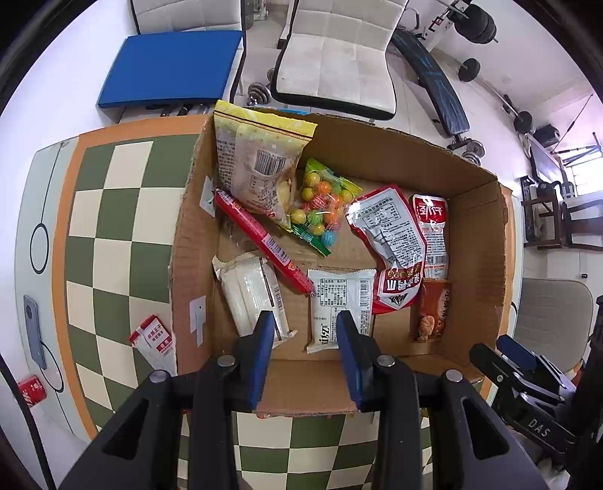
Give a pixel on a small red-and-white sachet, and its distance along the optical axis in centimetres. Format: JSON Answer: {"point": [155, 341], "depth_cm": 24.0}
what depth is the open cardboard box at (475, 233) at
Give it in centimetres. Format: JSON Answer: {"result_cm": 24.9}
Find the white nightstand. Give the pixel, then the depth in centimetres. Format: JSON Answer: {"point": null, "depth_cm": null}
what's the real distance point (135, 158) to the thin red sausage stick at (264, 241)
Give it in centimetres. Format: JSON Answer: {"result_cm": 23.9}
